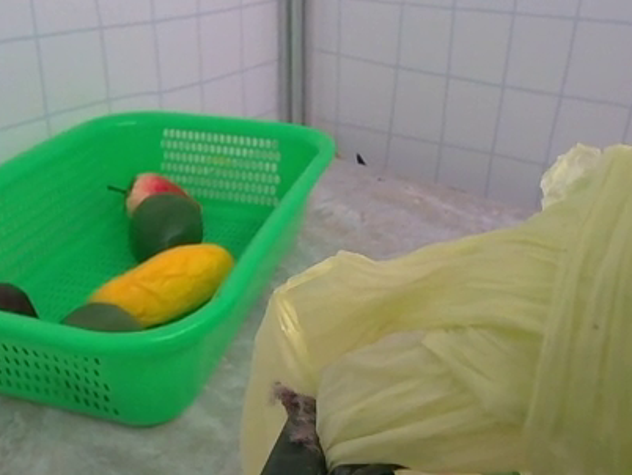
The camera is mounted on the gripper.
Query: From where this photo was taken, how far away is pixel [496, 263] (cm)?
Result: 9
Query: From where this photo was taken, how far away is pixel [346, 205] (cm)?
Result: 70
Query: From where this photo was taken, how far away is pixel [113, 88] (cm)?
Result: 65
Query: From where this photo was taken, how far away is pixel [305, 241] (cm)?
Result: 62
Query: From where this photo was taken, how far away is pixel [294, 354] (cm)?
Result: 10
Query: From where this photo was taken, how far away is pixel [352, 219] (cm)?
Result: 66
